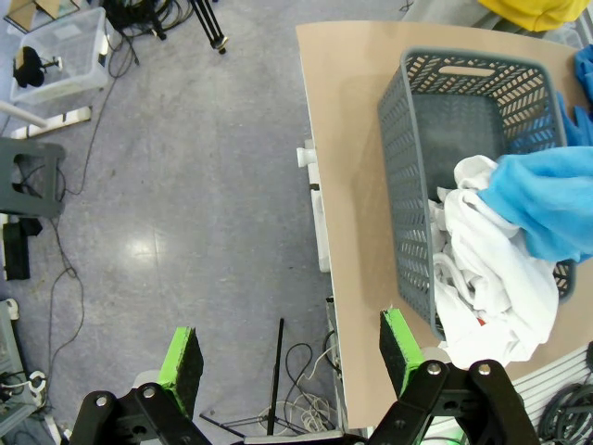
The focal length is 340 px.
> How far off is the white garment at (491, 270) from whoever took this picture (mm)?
289 millimetres
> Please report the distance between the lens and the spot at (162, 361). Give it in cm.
130.2 centimetres
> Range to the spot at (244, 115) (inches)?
50.6 inches
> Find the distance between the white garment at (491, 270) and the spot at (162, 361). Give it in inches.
54.6 inches
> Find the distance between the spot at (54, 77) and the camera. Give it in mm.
1241 millimetres
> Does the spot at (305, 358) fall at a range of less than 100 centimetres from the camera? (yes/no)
No
